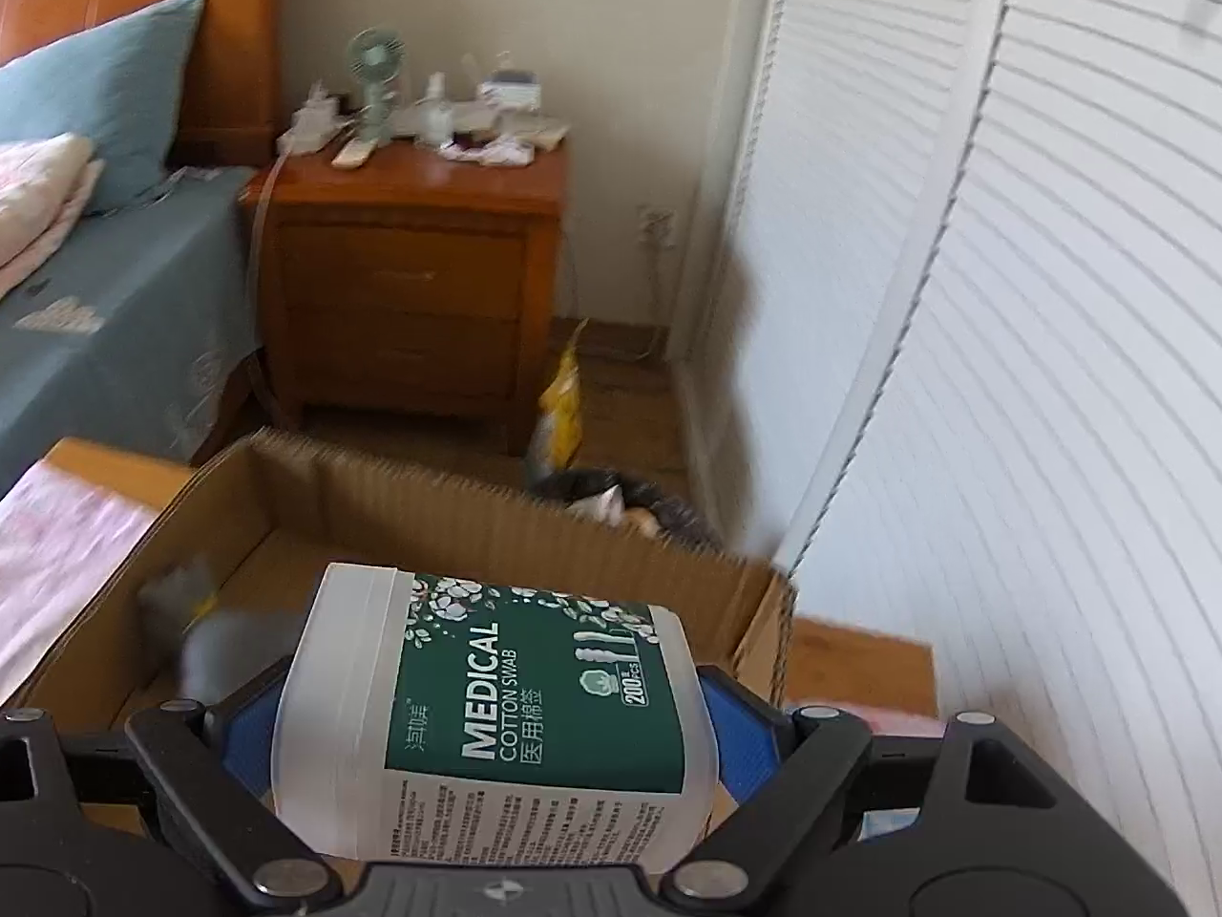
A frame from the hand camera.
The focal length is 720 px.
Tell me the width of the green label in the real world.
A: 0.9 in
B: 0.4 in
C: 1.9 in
C
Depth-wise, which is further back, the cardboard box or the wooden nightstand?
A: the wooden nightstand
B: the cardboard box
A
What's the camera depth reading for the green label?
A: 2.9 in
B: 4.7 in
B
